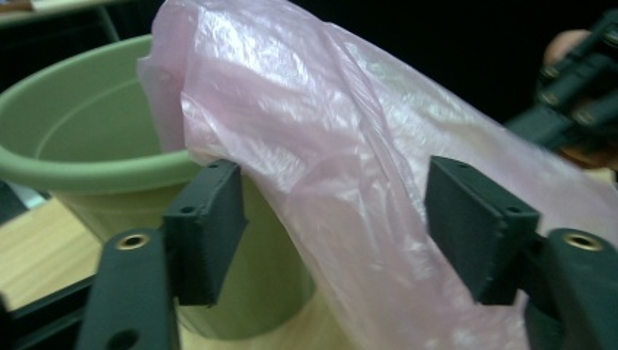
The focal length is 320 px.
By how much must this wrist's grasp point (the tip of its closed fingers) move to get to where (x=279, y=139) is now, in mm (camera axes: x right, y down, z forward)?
(-20, -20, 1)

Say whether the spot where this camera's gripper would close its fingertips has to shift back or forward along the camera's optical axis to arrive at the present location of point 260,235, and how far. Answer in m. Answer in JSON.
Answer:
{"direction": "forward", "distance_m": 0.076}

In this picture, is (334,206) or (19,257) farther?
(19,257)

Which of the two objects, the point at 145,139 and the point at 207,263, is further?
the point at 145,139

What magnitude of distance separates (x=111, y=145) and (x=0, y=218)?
161.7 cm

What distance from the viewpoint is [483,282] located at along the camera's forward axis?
0.07 metres

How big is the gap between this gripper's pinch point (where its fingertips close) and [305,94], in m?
0.04

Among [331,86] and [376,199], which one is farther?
[331,86]

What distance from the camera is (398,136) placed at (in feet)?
0.40

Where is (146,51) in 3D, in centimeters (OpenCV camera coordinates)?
(-14.1, -10.7, 27.3)

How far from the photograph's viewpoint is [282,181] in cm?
10.4

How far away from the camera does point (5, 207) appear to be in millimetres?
1406

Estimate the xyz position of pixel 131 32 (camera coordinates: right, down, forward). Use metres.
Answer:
(-1.100, -0.885, 1.947)

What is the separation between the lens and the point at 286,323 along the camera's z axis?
0.27 meters

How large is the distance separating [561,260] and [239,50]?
0.420ft

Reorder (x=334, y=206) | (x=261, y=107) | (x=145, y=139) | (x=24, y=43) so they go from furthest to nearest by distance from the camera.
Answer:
1. (x=24, y=43)
2. (x=145, y=139)
3. (x=261, y=107)
4. (x=334, y=206)

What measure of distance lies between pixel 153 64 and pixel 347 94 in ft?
0.31

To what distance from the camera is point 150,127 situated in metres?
0.29

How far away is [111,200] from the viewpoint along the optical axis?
0.457 ft

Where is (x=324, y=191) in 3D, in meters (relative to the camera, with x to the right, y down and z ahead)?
(0.005, 0.005, 0.102)

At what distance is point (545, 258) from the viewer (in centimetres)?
6.4

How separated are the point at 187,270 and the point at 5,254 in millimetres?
422

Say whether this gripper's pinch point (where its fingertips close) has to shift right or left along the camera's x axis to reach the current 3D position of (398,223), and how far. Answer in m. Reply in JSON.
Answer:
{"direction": "right", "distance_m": 0.018}

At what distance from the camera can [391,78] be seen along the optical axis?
143 millimetres

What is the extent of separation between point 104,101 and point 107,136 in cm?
2.8

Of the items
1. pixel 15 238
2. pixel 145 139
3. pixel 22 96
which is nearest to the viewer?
pixel 22 96

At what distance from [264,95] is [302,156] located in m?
0.03
